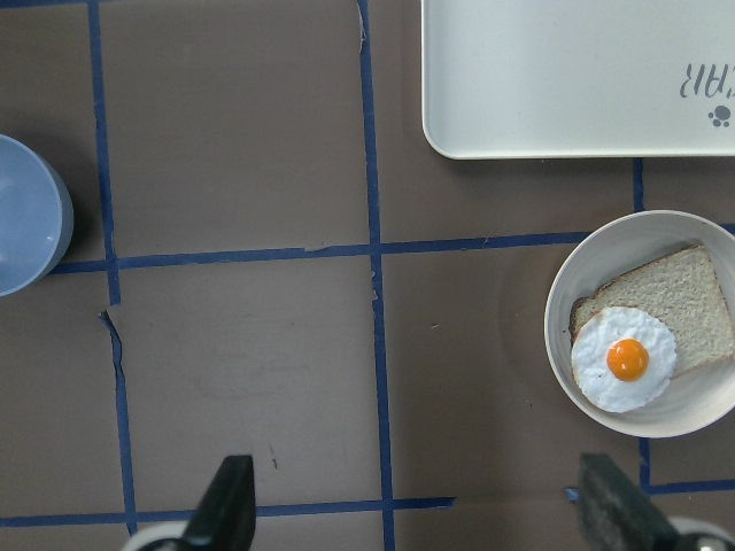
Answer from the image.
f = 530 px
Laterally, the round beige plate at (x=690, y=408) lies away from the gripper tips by 0.274 m right.
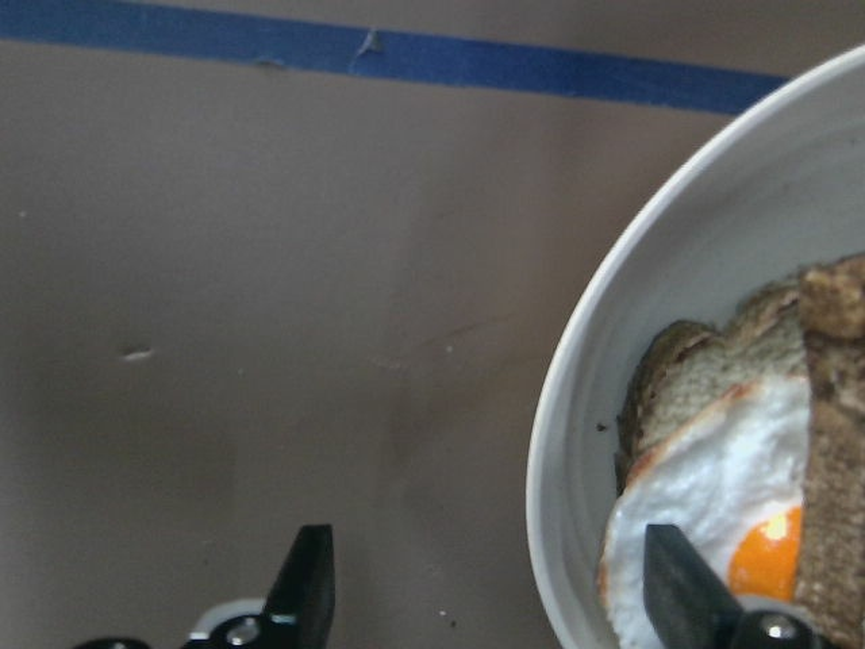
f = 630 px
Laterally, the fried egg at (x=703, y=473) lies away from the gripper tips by 0.050 m right.
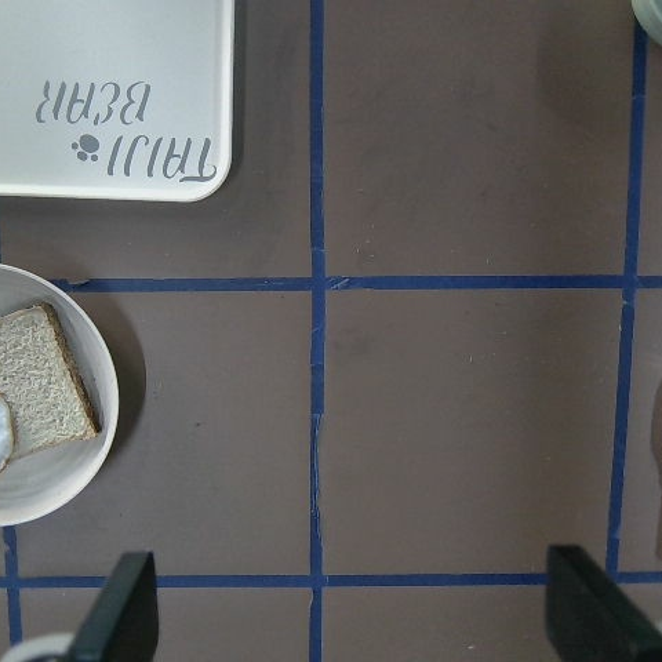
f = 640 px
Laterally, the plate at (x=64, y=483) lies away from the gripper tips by 0.194 m left.
